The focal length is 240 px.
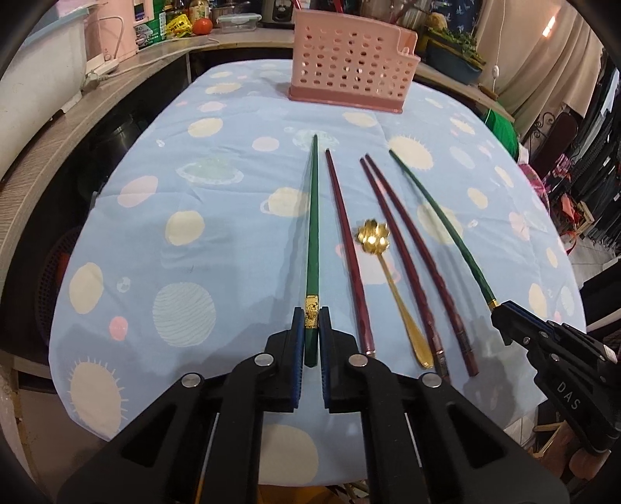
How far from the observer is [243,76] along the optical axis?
0.349 meters

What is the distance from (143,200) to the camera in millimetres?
180

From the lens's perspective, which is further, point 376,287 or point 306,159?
point 306,159

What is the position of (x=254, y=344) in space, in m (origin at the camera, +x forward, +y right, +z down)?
(0.137, -0.035, 0.058)

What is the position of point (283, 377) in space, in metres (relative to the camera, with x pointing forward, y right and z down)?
(0.070, -0.009, 0.041)

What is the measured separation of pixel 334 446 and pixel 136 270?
0.610 ft

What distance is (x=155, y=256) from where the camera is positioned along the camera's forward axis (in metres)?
0.156

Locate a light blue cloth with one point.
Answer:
(194, 216)

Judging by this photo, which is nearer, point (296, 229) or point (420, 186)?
point (296, 229)

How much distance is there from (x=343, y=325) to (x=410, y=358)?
0.054 metres

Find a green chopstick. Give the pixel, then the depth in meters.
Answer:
(311,248), 0.160 meters

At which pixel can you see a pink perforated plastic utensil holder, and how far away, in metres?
(347, 63), 0.249 metres

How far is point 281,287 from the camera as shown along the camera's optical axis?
15.9cm

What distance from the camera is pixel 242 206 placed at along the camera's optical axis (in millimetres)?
189

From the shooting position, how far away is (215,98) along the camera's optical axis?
290 millimetres

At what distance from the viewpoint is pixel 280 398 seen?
6.1cm

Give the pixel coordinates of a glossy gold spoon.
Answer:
[392,278]

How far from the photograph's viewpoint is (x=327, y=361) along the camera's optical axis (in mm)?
78

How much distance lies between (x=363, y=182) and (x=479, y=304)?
0.158m

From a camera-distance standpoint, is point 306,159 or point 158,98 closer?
point 306,159

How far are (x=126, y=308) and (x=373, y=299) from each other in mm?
181
